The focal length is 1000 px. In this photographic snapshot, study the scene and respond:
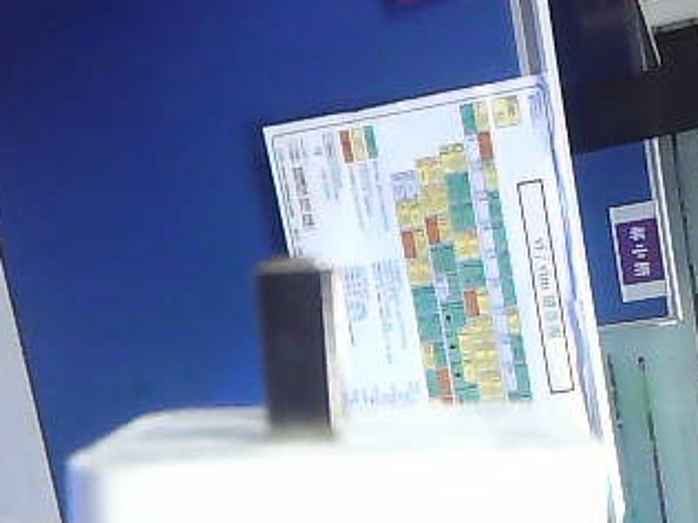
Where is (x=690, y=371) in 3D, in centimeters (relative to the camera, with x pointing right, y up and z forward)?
(55.9, -17.9, 159.0)

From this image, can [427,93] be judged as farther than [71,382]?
No

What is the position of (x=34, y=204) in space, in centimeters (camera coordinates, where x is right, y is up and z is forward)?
(-21.8, 3.8, 74.1)

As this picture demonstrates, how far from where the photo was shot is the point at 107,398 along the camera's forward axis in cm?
74.0

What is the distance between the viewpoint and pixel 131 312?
28.63 inches

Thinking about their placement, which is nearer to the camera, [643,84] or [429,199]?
[429,199]

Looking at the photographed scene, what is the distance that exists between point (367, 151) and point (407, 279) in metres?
0.087

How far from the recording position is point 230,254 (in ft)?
2.295

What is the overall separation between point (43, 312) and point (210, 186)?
160 mm

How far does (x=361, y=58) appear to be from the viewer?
668mm

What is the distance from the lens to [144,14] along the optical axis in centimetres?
70.4

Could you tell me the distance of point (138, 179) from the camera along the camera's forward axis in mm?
716

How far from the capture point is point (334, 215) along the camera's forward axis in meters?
0.675

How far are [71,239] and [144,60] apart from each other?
13.5 centimetres

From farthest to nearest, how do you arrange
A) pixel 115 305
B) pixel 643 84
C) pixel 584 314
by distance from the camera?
1. pixel 643 84
2. pixel 115 305
3. pixel 584 314

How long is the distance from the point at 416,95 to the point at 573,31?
19.04 inches

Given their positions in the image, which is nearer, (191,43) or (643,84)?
(191,43)

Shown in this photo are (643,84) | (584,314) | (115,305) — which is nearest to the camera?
(584,314)

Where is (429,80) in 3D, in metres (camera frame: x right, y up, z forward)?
(0.052, 0.116, 0.657)

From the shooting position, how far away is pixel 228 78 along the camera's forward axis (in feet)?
2.270

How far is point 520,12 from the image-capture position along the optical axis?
0.643m

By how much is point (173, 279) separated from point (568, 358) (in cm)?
27.8

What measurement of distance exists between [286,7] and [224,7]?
41mm
